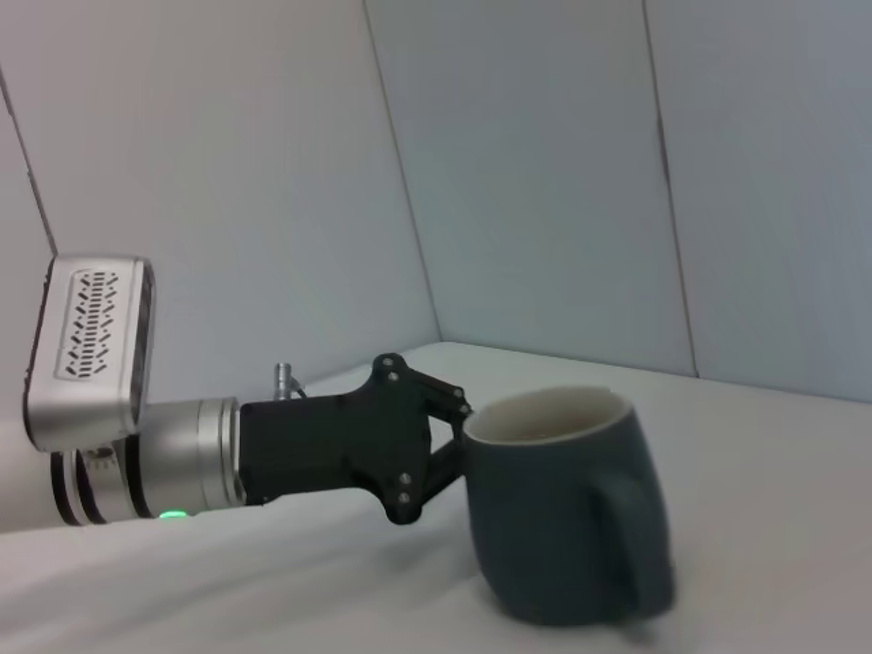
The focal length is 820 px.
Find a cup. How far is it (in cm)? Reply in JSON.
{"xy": [567, 511], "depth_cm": 35.5}
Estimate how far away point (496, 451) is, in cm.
37.1
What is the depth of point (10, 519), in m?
0.396
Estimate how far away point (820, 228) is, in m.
0.531
